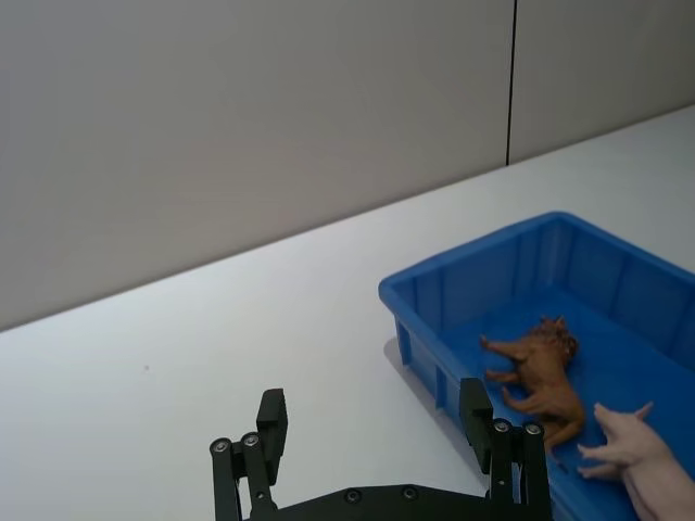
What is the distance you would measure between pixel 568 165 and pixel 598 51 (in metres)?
0.161

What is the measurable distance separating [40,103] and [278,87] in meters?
0.211

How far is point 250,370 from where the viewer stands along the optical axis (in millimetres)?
347

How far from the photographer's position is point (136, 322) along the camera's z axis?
1.352ft

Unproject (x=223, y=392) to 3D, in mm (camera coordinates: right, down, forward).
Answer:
(-98, 108, 331)

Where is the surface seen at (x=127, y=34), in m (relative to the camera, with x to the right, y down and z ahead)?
(-0.193, -0.191, 0.368)

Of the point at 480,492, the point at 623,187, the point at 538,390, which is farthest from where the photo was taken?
the point at 623,187

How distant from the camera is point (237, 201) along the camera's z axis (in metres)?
0.478

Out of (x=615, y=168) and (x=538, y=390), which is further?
(x=615, y=168)

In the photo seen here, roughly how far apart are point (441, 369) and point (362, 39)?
1.180ft

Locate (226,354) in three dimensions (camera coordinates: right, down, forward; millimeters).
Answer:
(-105, 86, 365)

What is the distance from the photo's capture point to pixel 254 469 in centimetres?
14.7

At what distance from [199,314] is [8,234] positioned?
0.194 metres

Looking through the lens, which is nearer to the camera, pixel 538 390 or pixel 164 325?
pixel 538 390

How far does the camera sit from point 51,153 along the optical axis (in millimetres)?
386

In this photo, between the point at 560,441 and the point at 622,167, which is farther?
the point at 622,167

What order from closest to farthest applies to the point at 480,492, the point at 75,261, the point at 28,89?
the point at 480,492
the point at 28,89
the point at 75,261

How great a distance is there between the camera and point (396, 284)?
0.301 metres

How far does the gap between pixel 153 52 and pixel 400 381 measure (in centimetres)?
35.5

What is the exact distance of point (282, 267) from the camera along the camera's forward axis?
1.517 ft

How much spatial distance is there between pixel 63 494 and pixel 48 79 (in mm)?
324

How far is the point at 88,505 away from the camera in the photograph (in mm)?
270

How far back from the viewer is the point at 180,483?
0.274 m
